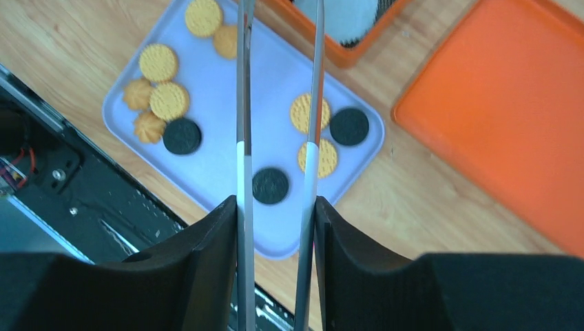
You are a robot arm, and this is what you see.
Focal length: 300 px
Query: Judging by the picture, is the gripper right of the orange box @ (343, 56) or left of it?
Result: left
Query: Toward the golden cookie @ (159, 60) in the image: is the black cookie @ (181, 137) moved up or down?
Result: up
Query: In this photo, which way must the orange box @ (343, 56) travel vertically to reach the black cookie @ (181, 137): up or down?
Result: down
Query: Toward which side of the picture must the black cookie @ (181, 137) be pushed to come into line with the gripper?
Result: right
Query: I need the smooth lilac tray @ (201, 172) at the orange box @ (343, 56). Do I move it left or right in the picture?
Result: right
